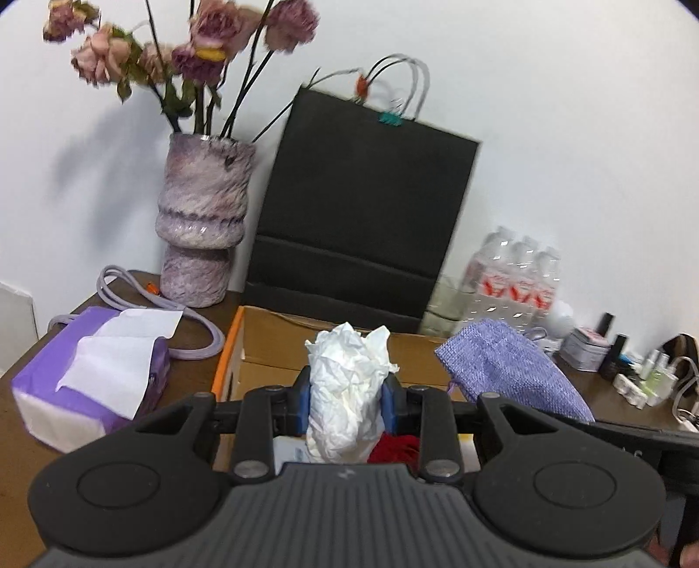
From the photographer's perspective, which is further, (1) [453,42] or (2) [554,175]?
(2) [554,175]

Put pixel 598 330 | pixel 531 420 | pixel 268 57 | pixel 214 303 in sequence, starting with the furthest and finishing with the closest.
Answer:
pixel 598 330 > pixel 214 303 > pixel 268 57 > pixel 531 420

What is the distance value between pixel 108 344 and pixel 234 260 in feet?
1.079

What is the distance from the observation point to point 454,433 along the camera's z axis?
74mm

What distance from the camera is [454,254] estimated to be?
0.563m

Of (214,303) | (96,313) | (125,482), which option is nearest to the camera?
(125,482)

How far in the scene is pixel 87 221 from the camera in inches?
18.57

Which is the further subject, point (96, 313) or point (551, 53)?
point (551, 53)

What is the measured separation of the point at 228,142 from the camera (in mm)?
352

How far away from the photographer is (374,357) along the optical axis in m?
0.140

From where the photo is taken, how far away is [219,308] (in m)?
0.464

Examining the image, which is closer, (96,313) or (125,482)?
(125,482)

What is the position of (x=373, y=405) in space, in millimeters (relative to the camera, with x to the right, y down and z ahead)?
(10, 45, 127)

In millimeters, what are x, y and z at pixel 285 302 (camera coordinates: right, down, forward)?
(-83, 11, 436)

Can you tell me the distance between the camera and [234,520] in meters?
0.043

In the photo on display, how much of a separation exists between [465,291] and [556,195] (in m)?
0.279

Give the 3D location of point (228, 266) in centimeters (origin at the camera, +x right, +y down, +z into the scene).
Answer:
(-18.0, -4.2, 46.9)

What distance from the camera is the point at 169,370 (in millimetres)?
295

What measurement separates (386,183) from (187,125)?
0.958 feet

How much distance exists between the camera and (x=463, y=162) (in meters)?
0.385

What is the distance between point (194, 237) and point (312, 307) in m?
0.184

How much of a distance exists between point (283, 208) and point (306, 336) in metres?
0.162

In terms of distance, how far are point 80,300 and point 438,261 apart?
704 millimetres
